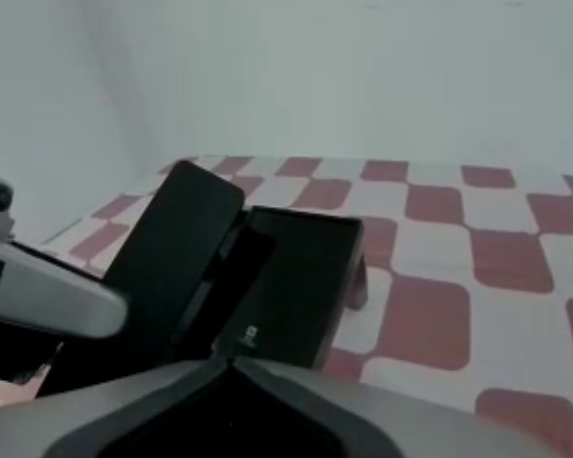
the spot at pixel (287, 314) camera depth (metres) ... 0.15
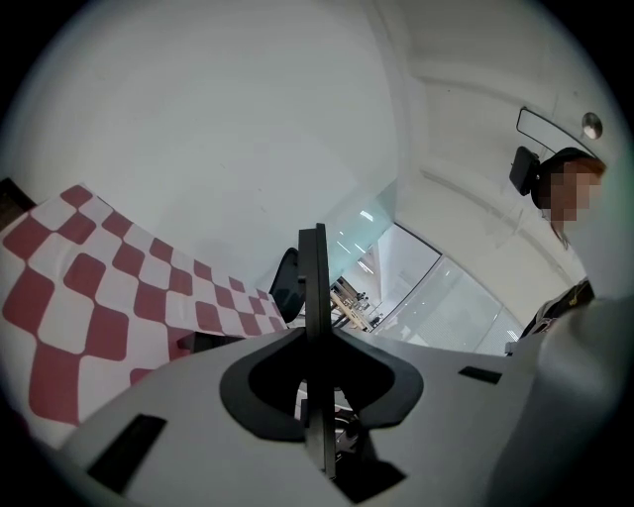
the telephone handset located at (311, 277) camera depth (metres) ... 0.11
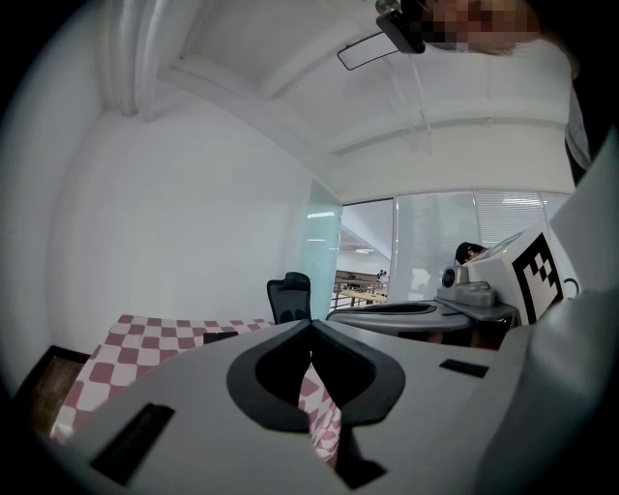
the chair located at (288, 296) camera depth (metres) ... 1.32
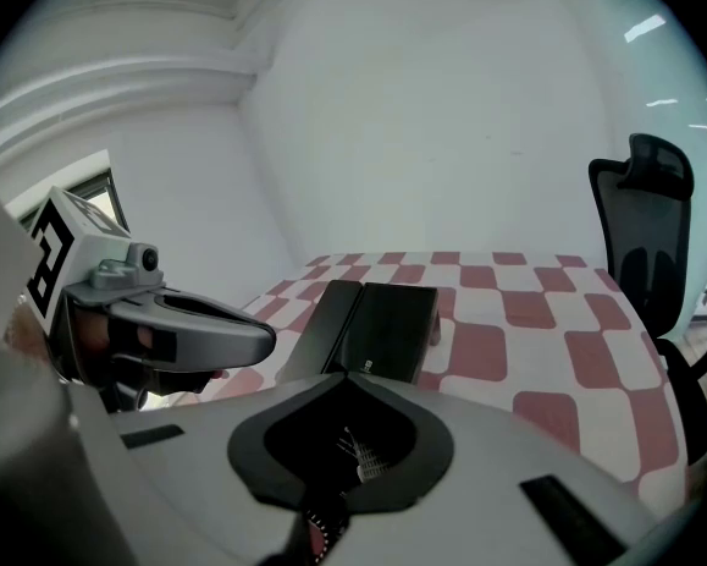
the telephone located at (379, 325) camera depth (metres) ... 0.15
